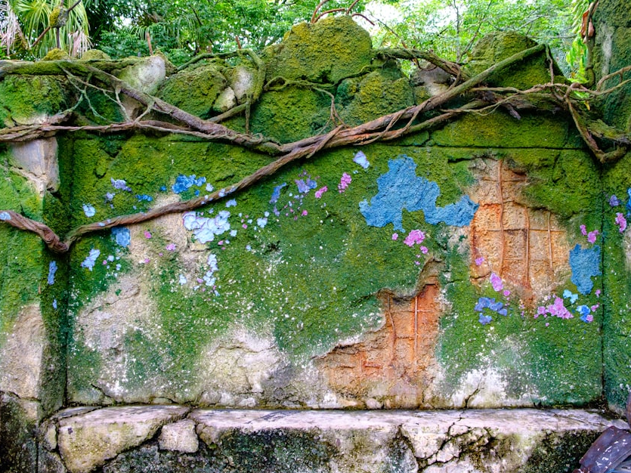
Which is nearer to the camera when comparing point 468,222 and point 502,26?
point 468,222

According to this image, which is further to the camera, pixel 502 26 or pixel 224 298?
pixel 502 26

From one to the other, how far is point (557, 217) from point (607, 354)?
0.69 m

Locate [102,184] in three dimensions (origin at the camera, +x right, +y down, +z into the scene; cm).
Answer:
(-101, -25, 247)

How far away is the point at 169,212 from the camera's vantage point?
244cm

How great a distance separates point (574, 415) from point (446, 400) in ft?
1.89

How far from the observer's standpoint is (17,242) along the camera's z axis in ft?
7.50

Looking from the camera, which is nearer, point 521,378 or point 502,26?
point 521,378

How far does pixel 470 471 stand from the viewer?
2.22 meters

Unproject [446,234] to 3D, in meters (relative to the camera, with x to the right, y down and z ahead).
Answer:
(0.63, -0.01, 2.45)

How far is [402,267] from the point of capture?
95.6 inches

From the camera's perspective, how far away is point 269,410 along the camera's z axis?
7.93 feet

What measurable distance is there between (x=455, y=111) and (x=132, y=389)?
2.01 m

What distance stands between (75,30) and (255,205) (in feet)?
17.6

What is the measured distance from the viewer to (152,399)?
7.99 ft

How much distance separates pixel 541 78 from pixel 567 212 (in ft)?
2.22

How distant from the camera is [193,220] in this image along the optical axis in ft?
8.07

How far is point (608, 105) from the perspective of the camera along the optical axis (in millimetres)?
2495

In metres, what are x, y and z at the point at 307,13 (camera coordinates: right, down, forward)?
(-0.13, -3.61, 8.31)

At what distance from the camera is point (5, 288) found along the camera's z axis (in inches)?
90.5

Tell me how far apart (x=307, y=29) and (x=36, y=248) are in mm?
1614
